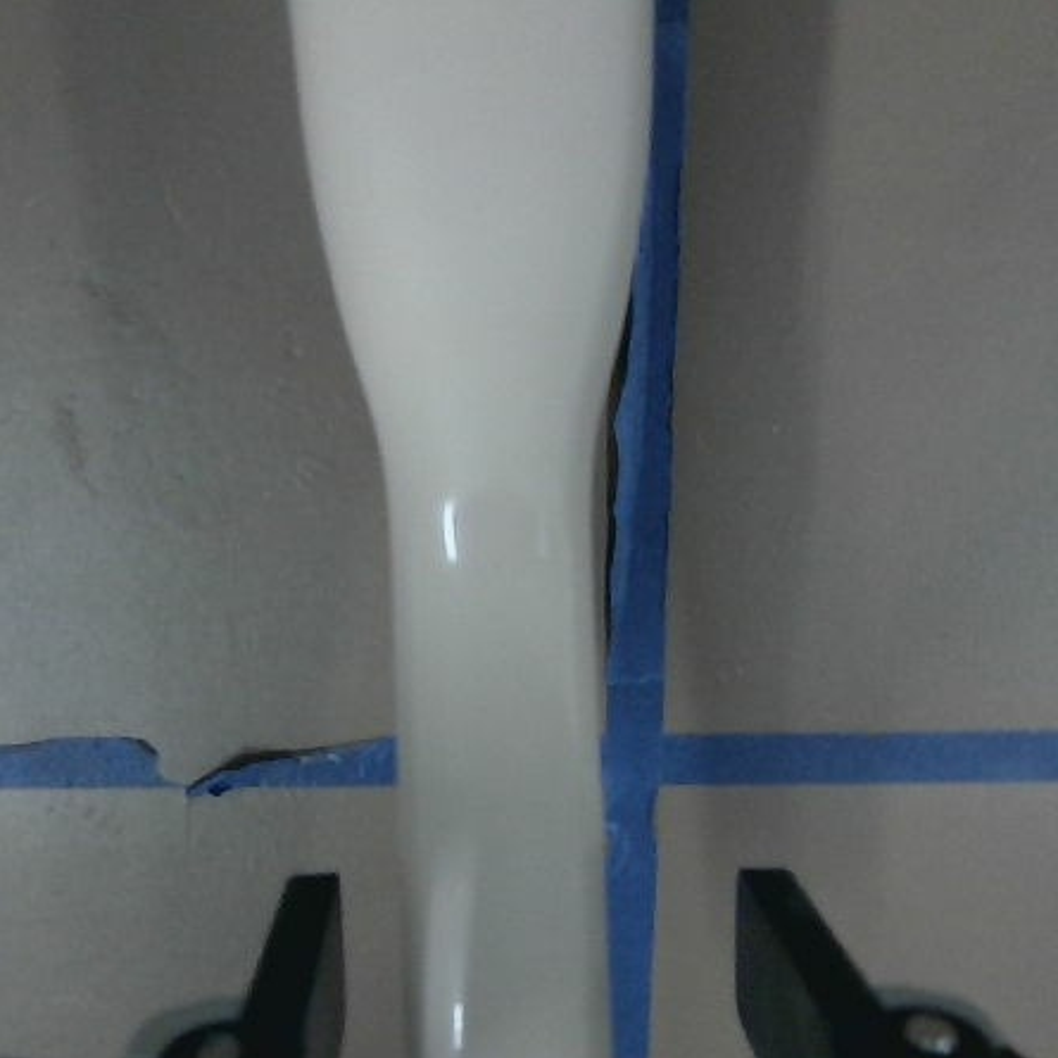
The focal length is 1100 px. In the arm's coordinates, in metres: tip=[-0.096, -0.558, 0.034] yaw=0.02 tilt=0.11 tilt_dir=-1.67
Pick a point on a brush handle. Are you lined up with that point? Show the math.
Brush handle: pixel (474, 89)
Spot straight below the gripper: (525, 810)
Gap right in the image ≈ -0.007 m
Gap up in the image ≈ 0.112 m
Image right, in the arm's axes = (cos(yaw), sin(yaw)) = (cos(0.02), sin(0.02)) = (1.000, 0.020)
Image up, in the arm's axes = (-sin(yaw), cos(yaw)) = (-0.020, 1.000)
Move = gap right · image right + gap up · image up = -0.007 · (1.000, 0.020) + 0.112 · (-0.020, 1.000) = (-0.009, 0.112) m
Target = tip + move = (-0.096, -0.558) + (-0.009, 0.112) = (-0.105, -0.446) m
Distance to move = √((-0.009)² + 0.112²) = 0.112 m
Lined up (within 0.02 m)? 0.112 ≥ 0.02, so no
